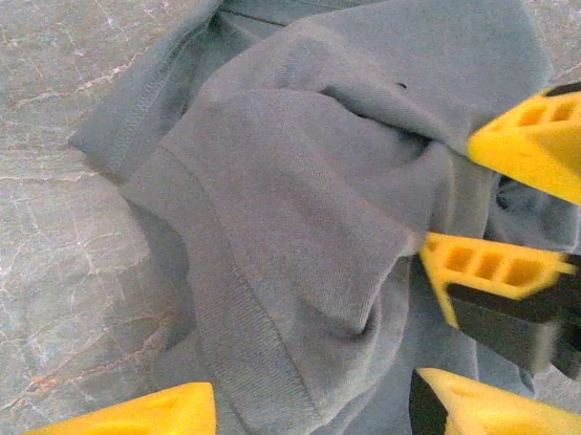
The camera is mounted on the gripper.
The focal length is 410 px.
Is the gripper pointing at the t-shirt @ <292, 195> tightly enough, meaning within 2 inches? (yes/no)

Yes.

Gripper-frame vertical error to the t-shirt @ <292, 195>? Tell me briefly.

The gripper should go 1.0 inches up.

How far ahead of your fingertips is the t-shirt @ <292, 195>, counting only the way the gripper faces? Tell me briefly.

Around 2.4 inches forward.

